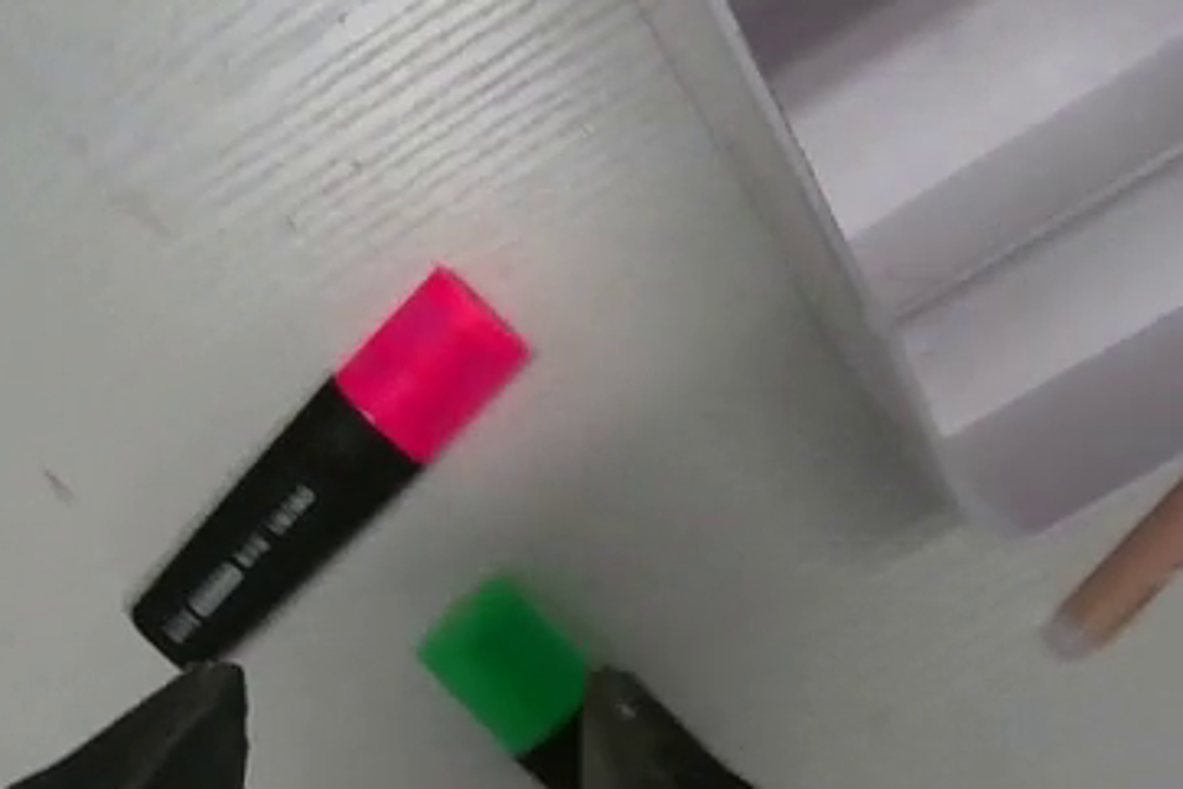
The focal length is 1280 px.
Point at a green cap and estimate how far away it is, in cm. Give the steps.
Position in the image: (496, 653)
Endpoints: (452, 607), (565, 720)
Apparent size = √((565 - 452)² + (720 - 607)²) = 160 px
Physical size ≈ 3.4 cm
Depth = focal length · physical size / apparent size = 1280 · 3.4 / 160 = 27.2 cm
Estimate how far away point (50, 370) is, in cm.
28.3
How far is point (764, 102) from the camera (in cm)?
15.8
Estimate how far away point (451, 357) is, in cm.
25.9
